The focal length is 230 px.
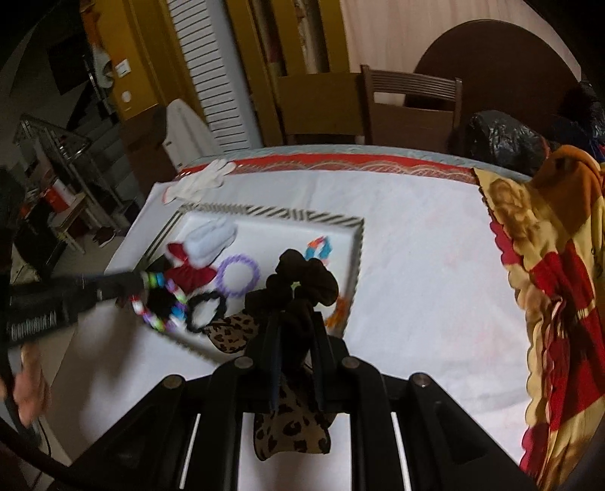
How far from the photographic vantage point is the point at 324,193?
0.394m

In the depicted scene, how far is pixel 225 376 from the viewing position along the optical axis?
0.065m

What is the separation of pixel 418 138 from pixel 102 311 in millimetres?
1060

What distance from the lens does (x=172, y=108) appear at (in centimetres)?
74.4

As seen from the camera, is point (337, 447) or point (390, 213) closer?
point (337, 447)

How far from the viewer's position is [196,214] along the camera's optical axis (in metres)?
0.406

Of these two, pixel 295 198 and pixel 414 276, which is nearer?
pixel 414 276

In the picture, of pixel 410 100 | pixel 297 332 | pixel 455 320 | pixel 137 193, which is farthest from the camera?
pixel 137 193

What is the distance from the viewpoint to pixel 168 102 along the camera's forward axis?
78.2cm

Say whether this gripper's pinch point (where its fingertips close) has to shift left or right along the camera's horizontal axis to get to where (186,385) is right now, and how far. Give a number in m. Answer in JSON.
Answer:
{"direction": "left", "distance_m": 0.037}

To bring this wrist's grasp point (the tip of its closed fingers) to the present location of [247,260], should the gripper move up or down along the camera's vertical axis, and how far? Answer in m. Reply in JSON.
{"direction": "up", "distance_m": 0.033}

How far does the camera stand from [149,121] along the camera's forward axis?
777 mm

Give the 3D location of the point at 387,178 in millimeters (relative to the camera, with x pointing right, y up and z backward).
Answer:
(181, 153, -397)

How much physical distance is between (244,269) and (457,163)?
51.7 centimetres

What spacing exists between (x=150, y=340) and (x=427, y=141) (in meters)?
0.998

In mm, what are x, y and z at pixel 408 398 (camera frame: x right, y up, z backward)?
(39, -47, -60)

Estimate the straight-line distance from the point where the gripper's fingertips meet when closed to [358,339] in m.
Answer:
0.140

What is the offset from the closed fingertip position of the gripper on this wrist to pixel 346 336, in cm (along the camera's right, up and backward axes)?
(5.9, -5.0, -11.2)

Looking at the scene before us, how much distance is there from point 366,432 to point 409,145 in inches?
36.43

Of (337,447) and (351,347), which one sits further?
(351,347)

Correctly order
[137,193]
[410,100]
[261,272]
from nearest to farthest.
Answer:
[261,272] → [410,100] → [137,193]

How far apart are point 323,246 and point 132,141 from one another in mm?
1141

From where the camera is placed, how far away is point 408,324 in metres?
0.234

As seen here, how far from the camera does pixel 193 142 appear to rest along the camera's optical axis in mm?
858

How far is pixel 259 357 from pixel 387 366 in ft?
0.623

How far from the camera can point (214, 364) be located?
9.46 inches

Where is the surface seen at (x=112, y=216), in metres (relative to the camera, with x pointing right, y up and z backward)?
(-1.808, 0.422, -1.796)
